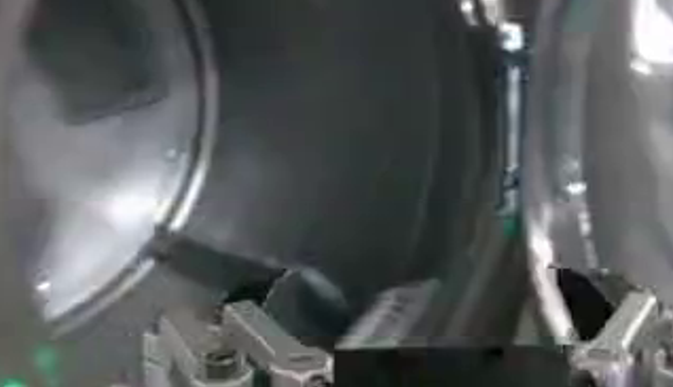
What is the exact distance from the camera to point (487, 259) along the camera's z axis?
0.595 m

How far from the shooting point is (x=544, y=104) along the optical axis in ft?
1.904

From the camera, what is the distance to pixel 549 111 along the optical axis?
0.583m

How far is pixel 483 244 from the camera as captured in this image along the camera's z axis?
0.592 meters
